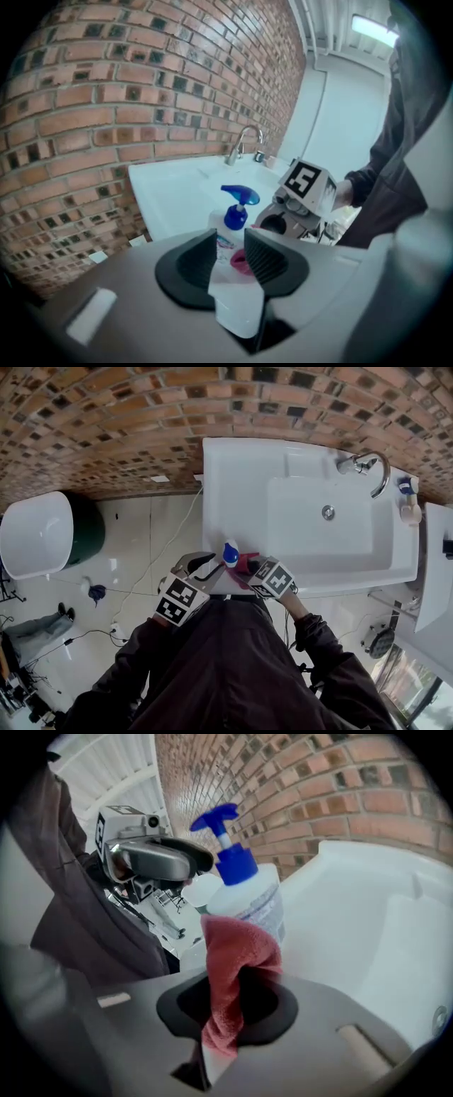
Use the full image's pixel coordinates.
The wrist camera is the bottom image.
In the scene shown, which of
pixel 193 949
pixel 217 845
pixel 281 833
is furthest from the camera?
pixel 217 845

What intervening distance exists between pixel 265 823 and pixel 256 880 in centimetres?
51.1

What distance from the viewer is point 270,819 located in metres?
0.349

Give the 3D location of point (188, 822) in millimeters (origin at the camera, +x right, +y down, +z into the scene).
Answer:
(-576, -1307, 1223)

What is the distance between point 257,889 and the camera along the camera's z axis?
6.7 centimetres

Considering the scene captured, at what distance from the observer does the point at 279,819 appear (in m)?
0.316

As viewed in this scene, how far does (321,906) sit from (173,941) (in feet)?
7.413

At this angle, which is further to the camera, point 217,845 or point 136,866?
point 217,845

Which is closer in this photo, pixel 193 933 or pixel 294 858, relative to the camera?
pixel 294 858

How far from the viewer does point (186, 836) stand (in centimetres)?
182.7

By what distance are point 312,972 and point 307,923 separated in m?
0.080

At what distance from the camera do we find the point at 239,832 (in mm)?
577

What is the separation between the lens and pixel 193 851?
0.393 feet

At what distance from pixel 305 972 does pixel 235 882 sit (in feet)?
0.432

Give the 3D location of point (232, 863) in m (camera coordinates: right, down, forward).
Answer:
(0.003, -0.033, 0.067)

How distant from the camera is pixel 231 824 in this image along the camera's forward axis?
1.903 ft

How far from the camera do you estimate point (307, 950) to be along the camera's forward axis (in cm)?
12.3
